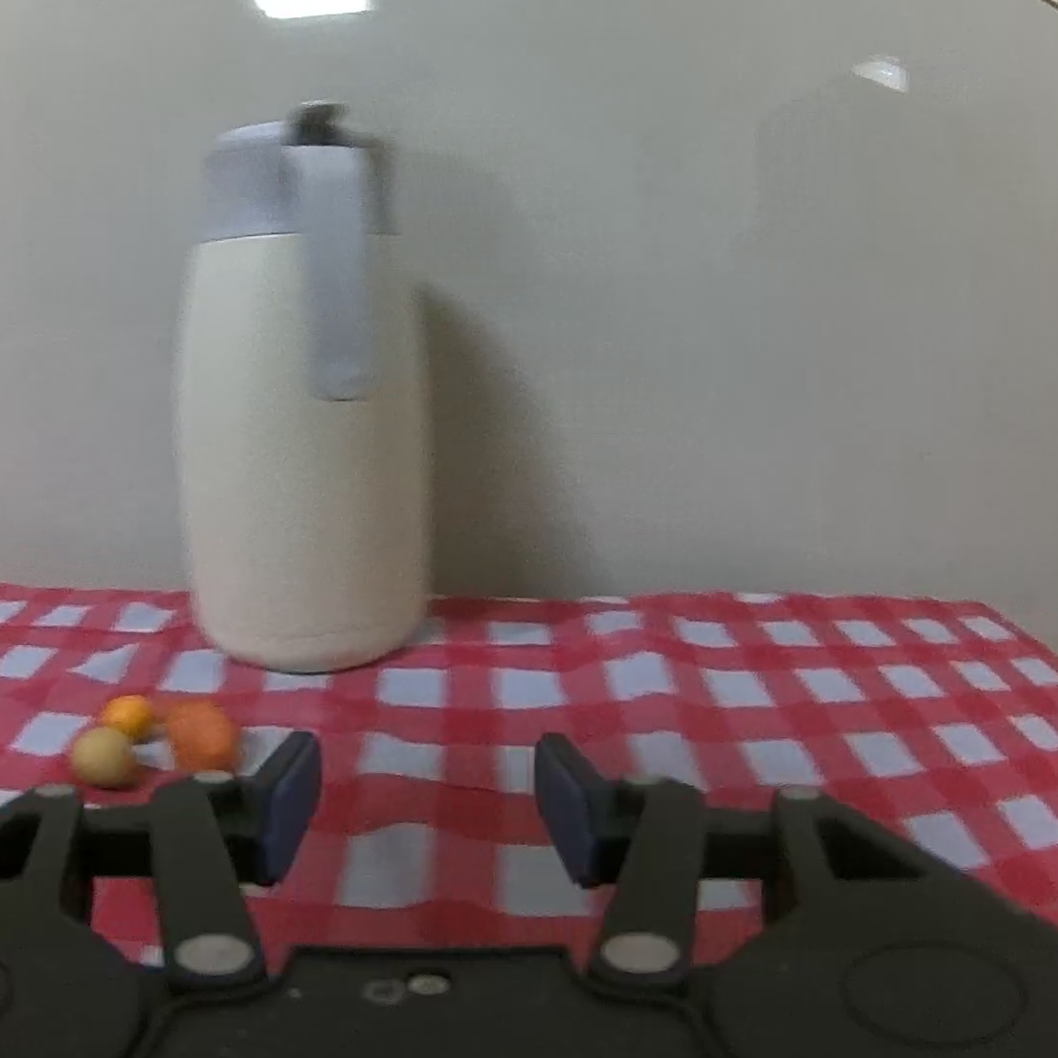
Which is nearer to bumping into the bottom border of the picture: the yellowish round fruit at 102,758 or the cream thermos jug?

The yellowish round fruit.

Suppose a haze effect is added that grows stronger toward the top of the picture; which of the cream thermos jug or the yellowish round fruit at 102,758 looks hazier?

The cream thermos jug.

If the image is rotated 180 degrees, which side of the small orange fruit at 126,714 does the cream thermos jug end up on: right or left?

Left.

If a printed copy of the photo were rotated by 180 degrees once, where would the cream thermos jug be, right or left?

Right.

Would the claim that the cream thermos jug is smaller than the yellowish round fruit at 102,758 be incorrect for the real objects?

Yes.

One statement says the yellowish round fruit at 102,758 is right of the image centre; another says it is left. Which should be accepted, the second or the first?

The second.

